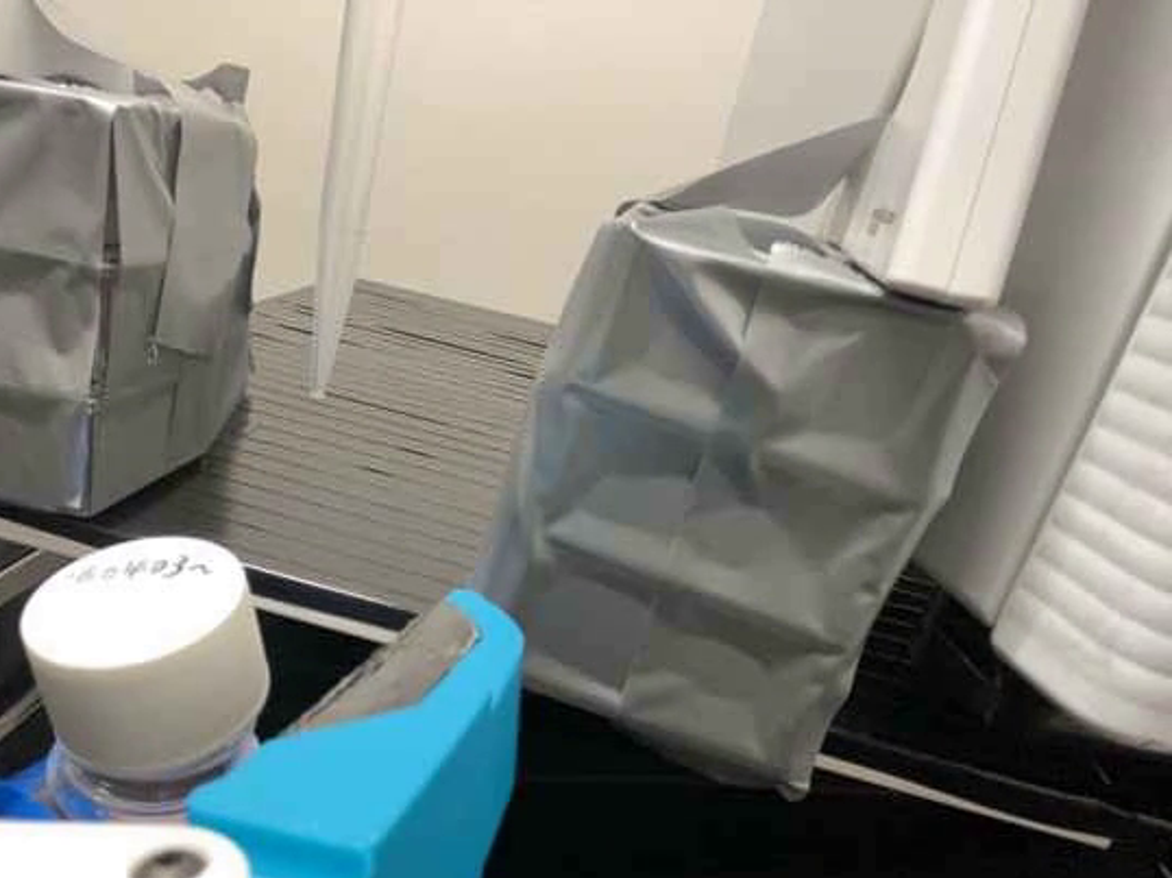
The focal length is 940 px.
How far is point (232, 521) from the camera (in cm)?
30.0
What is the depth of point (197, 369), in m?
0.305
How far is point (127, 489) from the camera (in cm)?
28.8
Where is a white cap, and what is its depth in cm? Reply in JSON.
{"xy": [142, 641], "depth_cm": 16.5}
